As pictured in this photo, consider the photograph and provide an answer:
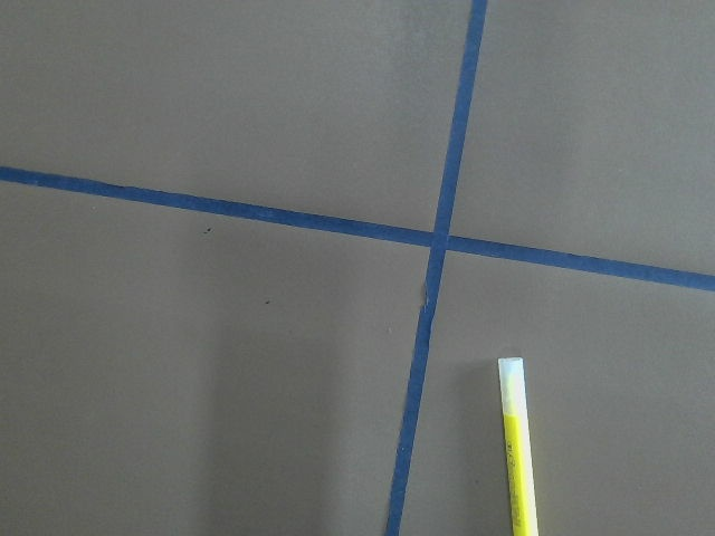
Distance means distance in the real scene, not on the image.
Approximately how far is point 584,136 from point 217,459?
33.4cm

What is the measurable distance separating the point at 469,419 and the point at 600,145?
20.3cm

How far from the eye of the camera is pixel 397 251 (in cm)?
35.2

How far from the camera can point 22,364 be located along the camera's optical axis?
14.54 inches

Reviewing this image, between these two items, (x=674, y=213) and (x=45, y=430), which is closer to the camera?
(x=674, y=213)

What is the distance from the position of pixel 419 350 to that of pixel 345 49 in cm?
21.2

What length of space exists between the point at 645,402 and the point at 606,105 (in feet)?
0.65

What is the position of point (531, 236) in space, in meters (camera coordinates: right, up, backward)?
(0.116, 0.020, -0.347)

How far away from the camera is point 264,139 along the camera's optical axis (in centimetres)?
35.8

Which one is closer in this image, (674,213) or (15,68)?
(674,213)

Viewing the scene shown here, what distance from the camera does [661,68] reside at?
13.42 inches

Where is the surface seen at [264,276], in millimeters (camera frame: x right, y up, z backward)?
(-66, -7, -358)

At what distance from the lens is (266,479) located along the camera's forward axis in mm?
358

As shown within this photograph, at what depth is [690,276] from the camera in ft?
1.12

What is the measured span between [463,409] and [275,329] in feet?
0.46

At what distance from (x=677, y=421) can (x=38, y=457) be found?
443 mm

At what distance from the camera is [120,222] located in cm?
36.4

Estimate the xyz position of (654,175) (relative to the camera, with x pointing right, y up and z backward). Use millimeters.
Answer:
(195, 60, -341)

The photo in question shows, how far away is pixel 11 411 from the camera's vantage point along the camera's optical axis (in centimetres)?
37.0

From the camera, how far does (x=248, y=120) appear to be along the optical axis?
0.36 m
